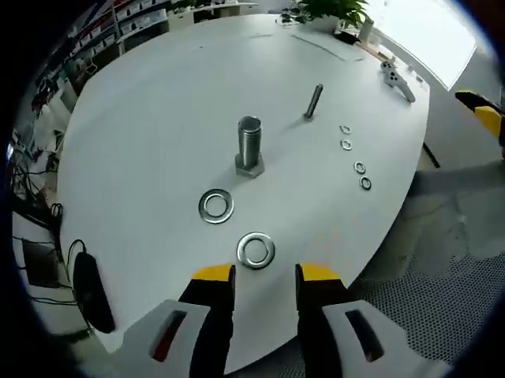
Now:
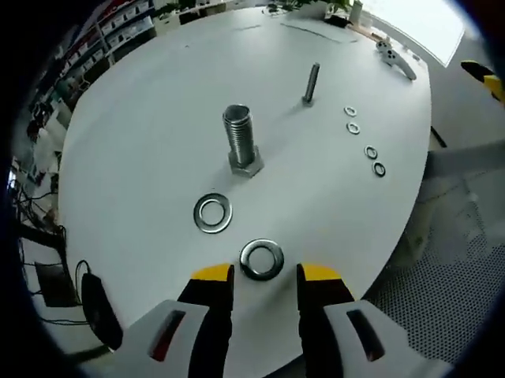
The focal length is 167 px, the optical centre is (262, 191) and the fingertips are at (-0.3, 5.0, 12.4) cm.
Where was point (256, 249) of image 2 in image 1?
[251, 240]
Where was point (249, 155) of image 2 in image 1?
[254, 160]
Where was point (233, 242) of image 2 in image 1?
[233, 234]
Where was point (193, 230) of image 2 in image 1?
[197, 220]
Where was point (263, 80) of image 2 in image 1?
[270, 92]
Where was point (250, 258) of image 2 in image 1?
[246, 249]
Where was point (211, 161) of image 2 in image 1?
[217, 161]
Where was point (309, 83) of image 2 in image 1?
[312, 102]
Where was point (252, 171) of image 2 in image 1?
[255, 173]
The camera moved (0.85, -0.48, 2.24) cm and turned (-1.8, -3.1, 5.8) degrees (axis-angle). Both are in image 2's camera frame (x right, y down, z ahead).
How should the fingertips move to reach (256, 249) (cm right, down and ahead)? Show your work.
Same point in image 1: (251, 240)
Lens distortion: small
With the camera's turn undone = (251, 240) rotated by (1.8, 3.1, -5.8) degrees = (265, 235)
Shift in y = 235 − 249 = -14 px
Pixels from centre = 235 − 191 = 44 px
Depth = (focal length × move down − pixels from centre × move ahead) / shift = (167 × (-0.48) − 44 × 2.24) / (-14) = (-80.16 − 98.56) / (-14) = -178.72 / (-14) = 12.8 cm
Right of the camera ≈ -0.5 cm
Down from the camera ≈ 4.7 cm
From the fingertips = (right, down, depth) − fingertips = (-0.5, 4.7, 12.8) − (-0.3, 5.0, 12.4) = (-0.2, -0.3, 0.4) cm
Between the fingers? yes
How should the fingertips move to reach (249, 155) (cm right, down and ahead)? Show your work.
Same point in image 1: (254, 160)
Lens distortion: too large to triangulate
Depth by eye ≈ 13.2 cm
Right of the camera = (x − centre x) × depth / focal length = (249 − 262) × 13.2 / 167 = -1.0 cm
Down from the camera = (y − centre y) × depth / focal length = (155 − 191) × 13.2 / 167 = -2.8 cm
From the fingertips = (right, down, depth) − fingertips = (-1.0, -2.8, 13.2) − (-0.3, 5.0, 12.4) = (-0.7, -7.8, 0.8) cm
Between the fingers? no
